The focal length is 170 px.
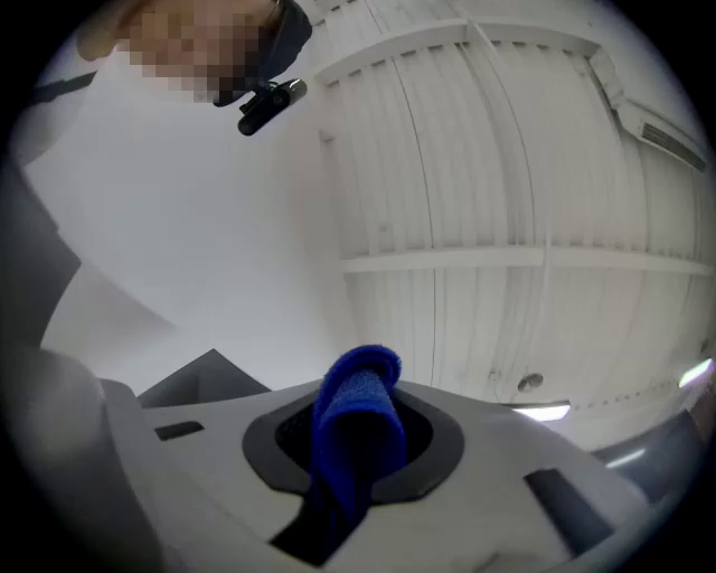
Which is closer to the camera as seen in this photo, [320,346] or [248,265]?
[248,265]

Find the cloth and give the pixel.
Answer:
(359,431)

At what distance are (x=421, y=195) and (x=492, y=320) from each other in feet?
3.598

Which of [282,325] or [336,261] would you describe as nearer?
[282,325]

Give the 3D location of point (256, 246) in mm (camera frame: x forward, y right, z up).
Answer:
(725, -493, 187)

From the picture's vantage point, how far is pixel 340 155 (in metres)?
1.243

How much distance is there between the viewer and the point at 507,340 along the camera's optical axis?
3.532 feet

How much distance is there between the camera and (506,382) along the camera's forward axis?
1.149 m

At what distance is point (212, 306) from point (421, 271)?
1.303 meters

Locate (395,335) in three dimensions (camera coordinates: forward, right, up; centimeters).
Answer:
(154.9, 33.9, -46.8)

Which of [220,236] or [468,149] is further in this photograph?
[468,149]

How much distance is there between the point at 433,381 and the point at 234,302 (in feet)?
5.924

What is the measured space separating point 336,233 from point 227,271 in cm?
87.3

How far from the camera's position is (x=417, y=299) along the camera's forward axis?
134.7 centimetres

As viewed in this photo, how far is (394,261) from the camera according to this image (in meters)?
1.199

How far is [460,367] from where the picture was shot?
52.50 inches

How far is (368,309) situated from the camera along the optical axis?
159.4 centimetres

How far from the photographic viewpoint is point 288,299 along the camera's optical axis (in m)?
0.895
